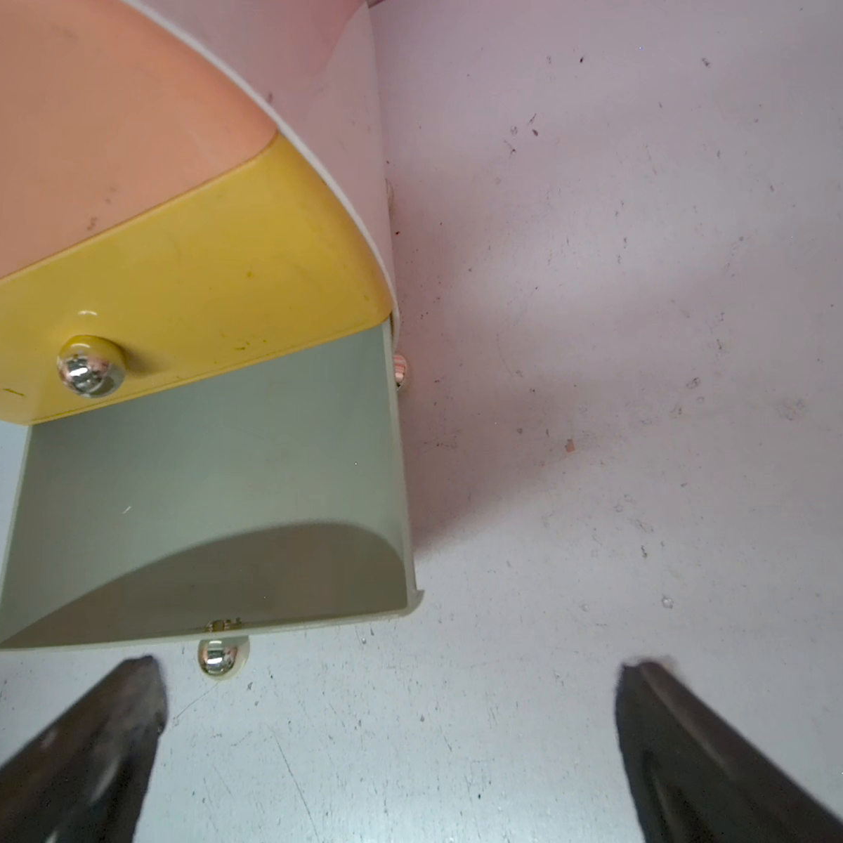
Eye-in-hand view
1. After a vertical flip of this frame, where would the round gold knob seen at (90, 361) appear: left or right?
left
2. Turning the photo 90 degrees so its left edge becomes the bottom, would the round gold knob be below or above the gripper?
below
